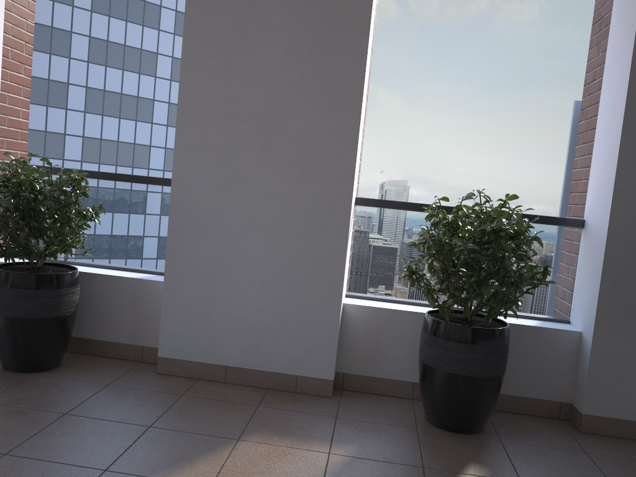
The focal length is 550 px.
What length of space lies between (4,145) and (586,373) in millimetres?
3735

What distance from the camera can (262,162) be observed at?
2963mm

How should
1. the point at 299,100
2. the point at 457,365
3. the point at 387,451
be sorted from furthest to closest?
1. the point at 299,100
2. the point at 457,365
3. the point at 387,451

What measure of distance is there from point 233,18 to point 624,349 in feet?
8.73

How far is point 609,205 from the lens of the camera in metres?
2.79

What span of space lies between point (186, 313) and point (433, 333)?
1.35 meters

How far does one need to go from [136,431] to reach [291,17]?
85.0 inches

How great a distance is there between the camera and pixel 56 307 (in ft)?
9.54

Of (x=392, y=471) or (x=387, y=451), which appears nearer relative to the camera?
(x=392, y=471)

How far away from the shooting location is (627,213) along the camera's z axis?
2.77 metres

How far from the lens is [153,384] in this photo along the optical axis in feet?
9.64

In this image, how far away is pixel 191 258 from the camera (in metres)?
3.04

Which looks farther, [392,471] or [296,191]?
[296,191]

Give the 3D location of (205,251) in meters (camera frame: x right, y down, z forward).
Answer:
(-0.62, 0.07, 3.03)

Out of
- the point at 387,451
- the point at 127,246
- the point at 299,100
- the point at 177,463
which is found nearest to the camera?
the point at 177,463

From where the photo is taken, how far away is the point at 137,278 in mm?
3246

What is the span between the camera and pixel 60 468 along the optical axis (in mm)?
2026

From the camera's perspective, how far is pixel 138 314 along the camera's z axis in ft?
10.7

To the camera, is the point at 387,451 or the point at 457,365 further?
the point at 457,365

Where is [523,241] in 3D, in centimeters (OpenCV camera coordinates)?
(92, 2, 247)

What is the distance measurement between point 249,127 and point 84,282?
54.1 inches

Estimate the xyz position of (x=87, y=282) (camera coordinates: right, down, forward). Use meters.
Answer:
(-1.37, 0.26, 3.28)

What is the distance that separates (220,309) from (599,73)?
252 cm
